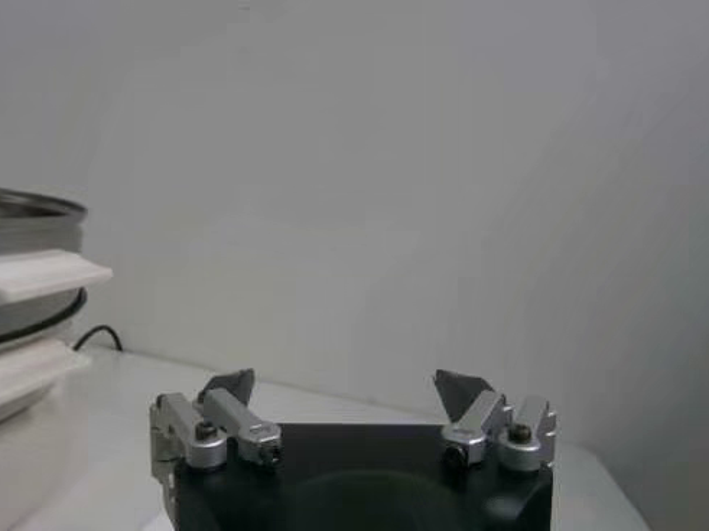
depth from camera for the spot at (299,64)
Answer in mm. 602 mm from the camera.
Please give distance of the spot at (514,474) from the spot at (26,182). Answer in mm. approx 769 mm
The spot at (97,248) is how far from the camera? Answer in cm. Around 67.1 cm.
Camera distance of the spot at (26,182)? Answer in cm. Roughly 67.0 cm.
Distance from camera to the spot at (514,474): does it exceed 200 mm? no
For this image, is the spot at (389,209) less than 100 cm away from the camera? yes
